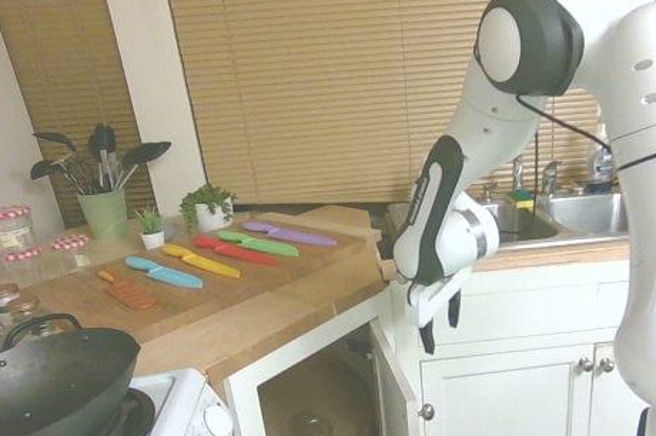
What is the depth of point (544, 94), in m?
0.68
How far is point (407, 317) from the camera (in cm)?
101.7
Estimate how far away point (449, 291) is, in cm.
107.7
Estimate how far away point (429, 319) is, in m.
1.05
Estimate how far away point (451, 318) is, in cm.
115.7
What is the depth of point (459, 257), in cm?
87.5
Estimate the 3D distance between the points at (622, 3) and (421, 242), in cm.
40.2
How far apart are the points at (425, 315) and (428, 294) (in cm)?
4.0
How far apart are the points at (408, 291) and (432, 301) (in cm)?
7.1
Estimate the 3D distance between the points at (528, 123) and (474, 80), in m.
0.09
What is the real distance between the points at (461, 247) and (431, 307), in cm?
19.2
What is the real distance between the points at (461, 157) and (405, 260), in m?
0.20
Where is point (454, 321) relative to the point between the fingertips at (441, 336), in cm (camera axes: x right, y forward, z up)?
2.8, 1.5, 3.1
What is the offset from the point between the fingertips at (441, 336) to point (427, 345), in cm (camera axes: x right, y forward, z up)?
-3.1, -3.6, -1.3
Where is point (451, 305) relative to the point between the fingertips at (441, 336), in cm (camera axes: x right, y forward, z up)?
2.0, -0.2, 6.4
